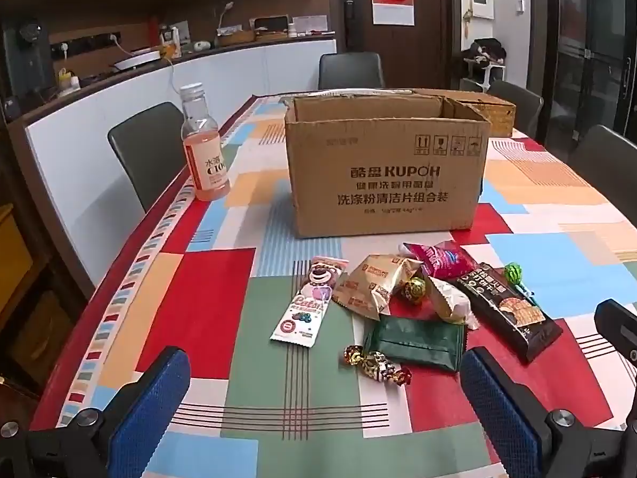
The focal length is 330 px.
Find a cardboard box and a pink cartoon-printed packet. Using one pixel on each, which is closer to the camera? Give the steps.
Cardboard box: at (374, 163), depth: about 34.6 cm
Pink cartoon-printed packet: at (300, 322), depth: about 29.8 cm
Compare the depths: 29.8 < 34.6
Closer to the camera: pink cartoon-printed packet
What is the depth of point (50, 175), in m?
0.700
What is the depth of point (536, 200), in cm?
47.1
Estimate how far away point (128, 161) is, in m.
0.772
